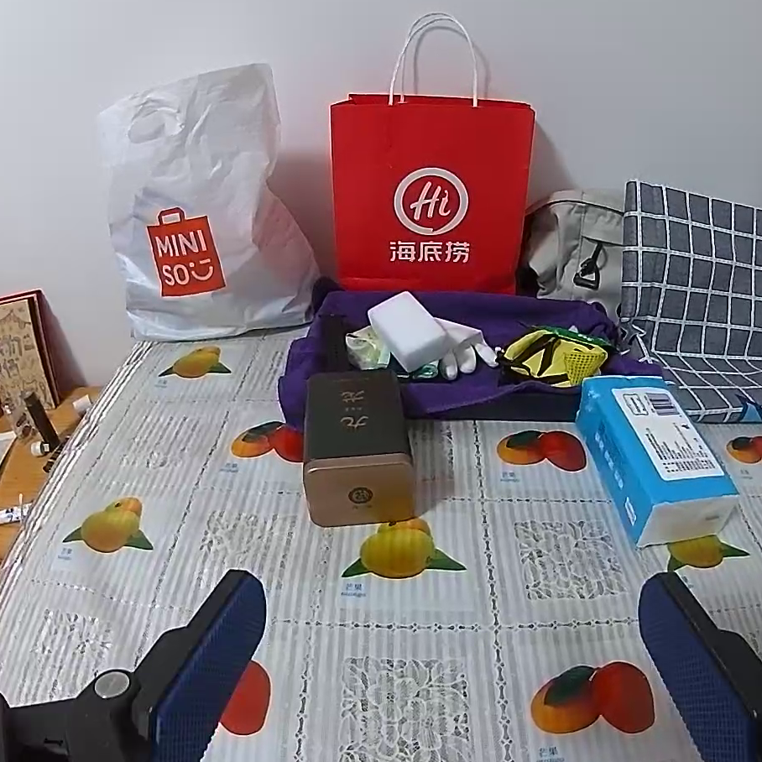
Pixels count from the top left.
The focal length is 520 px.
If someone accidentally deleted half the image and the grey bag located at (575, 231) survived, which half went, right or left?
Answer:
Left.
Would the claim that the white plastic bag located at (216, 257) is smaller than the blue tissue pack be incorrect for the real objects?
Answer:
Yes.
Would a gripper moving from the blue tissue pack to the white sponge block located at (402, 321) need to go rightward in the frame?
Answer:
No.
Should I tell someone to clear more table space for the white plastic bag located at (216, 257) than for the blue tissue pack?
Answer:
Yes.
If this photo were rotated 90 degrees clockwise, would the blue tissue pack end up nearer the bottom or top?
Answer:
Bottom.
